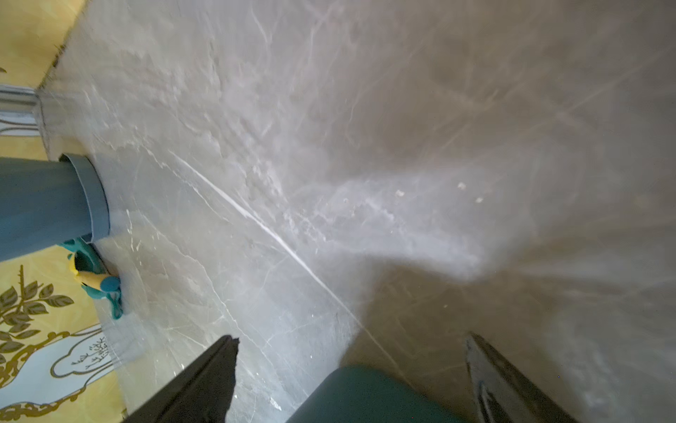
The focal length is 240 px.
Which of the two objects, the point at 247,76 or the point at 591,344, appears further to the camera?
the point at 247,76

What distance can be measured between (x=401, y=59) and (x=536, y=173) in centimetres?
7.6

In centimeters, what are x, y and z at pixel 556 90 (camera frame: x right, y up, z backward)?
(8.0, 4.2, -8.9)

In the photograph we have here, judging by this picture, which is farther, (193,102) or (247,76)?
(193,102)

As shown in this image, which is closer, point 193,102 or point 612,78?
point 612,78

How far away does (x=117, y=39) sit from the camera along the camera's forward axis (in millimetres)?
259

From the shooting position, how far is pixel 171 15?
203mm

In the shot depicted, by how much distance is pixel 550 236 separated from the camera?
0.097 meters

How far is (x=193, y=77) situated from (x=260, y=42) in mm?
84

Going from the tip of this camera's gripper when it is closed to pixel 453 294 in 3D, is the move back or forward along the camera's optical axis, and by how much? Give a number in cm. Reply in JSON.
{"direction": "forward", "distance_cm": 2.6}

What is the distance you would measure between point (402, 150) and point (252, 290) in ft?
0.561

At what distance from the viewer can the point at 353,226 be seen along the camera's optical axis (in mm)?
145

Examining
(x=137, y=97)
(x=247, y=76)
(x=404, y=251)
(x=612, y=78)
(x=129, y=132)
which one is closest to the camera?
(x=612, y=78)

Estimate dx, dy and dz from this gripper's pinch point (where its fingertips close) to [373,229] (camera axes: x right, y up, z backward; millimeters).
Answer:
(18, 41, -43)

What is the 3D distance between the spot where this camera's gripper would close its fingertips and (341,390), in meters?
0.060

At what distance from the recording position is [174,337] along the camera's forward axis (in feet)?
1.080

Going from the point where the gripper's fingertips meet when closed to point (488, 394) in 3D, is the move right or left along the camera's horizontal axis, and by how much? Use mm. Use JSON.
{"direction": "right", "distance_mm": 46}

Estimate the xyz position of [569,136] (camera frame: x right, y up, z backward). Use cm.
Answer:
(8.6, 2.6, -8.9)

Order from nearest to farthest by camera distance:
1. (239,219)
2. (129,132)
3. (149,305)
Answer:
(239,219), (129,132), (149,305)

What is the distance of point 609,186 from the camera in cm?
8.6

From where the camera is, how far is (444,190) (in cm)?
11.5

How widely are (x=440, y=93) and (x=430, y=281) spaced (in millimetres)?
87

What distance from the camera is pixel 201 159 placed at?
21.7 cm

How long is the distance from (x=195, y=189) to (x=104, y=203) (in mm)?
256

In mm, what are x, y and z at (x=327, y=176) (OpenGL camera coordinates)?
(-9, 21, -149)

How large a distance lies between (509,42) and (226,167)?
197 mm

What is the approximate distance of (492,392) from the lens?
0.073 m
